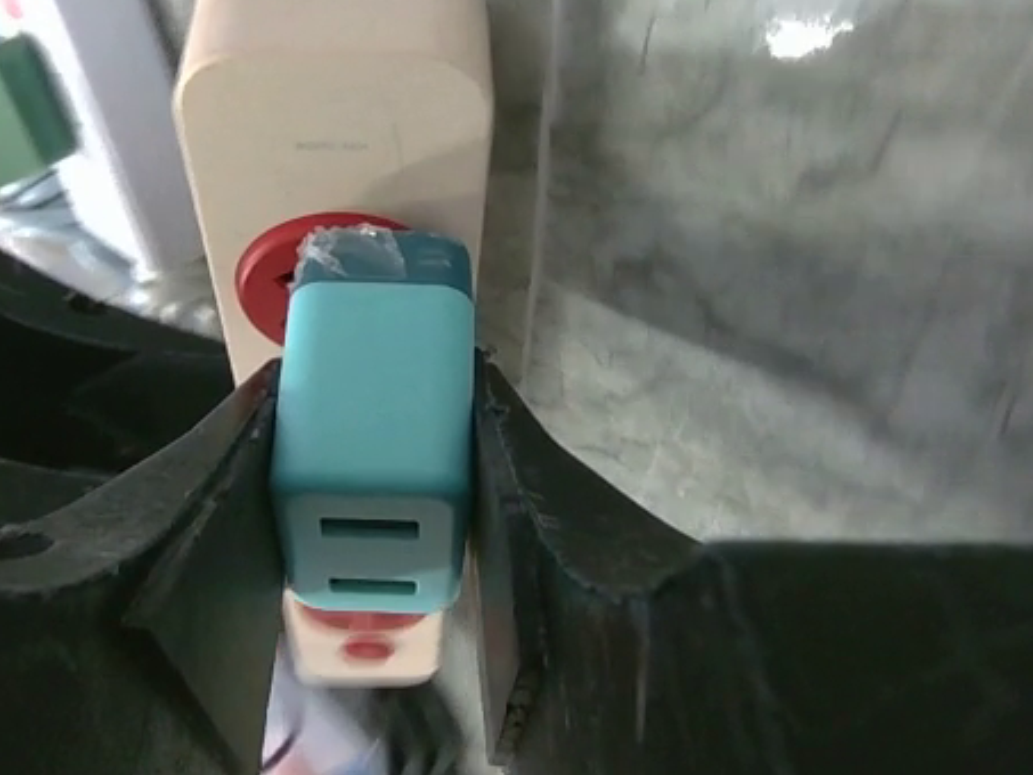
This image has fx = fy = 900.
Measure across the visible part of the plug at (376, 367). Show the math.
Real span ≈ 5.7 cm
Endpoints: (364, 614), (384, 229)
Span in the image = √((384 - 364)² + (614 - 229)²) = 386 px
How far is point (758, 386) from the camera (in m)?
0.14
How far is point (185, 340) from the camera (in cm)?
22.7
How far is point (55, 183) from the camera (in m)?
0.34
